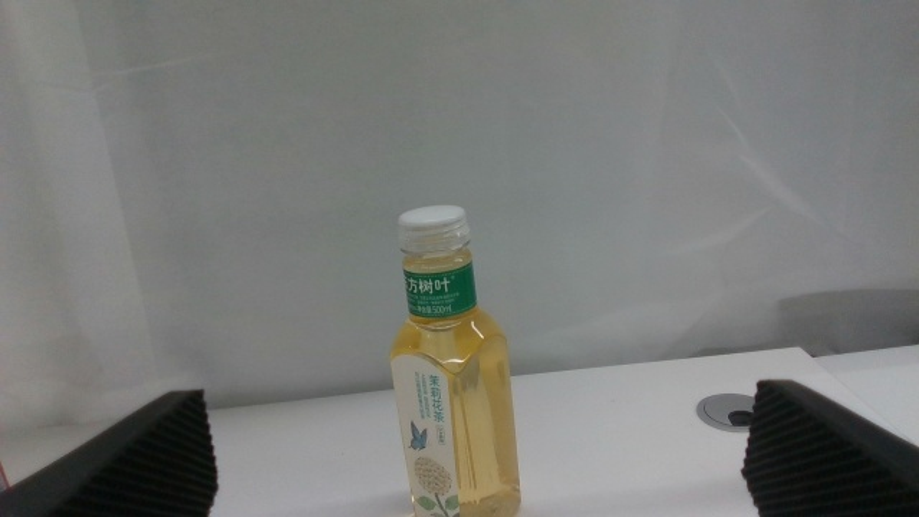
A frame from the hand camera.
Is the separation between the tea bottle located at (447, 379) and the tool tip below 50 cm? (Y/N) Y
